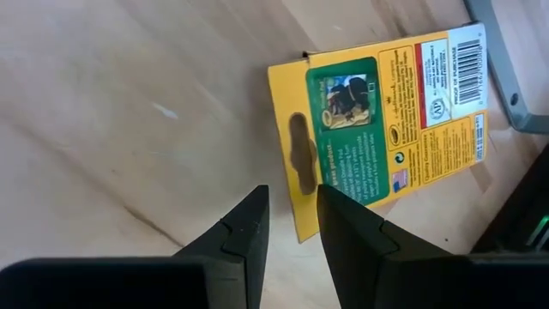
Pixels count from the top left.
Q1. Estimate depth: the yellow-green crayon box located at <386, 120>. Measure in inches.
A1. Around 4.7 in

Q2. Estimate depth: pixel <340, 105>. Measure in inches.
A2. Around 4.4 in

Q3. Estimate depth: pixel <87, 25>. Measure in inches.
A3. Around 3.3 in

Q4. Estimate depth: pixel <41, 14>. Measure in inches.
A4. Around 3.1 in

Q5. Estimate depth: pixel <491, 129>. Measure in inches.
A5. Around 6.6 in

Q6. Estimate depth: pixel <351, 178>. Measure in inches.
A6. Around 4.7 in

